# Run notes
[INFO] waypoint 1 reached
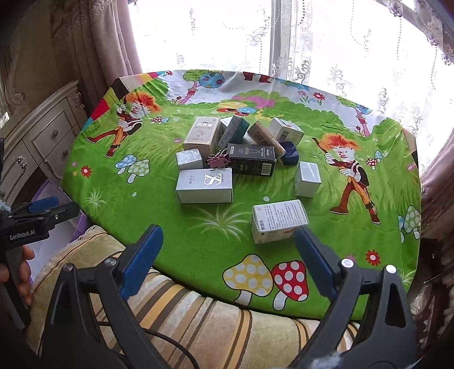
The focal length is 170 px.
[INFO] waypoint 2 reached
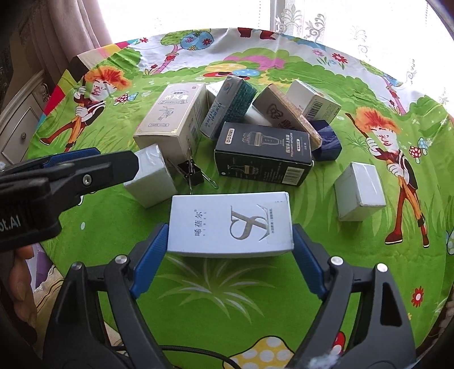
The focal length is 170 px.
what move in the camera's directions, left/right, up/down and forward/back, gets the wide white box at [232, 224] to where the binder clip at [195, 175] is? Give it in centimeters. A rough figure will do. left 3, up 3, forward 5
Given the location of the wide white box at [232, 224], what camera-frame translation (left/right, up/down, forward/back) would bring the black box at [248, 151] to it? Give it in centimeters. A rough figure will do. left 1, down 5, back 3
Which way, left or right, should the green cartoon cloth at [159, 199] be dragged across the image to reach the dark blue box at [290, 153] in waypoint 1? right
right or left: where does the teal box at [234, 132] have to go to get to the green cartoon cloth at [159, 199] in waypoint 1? left
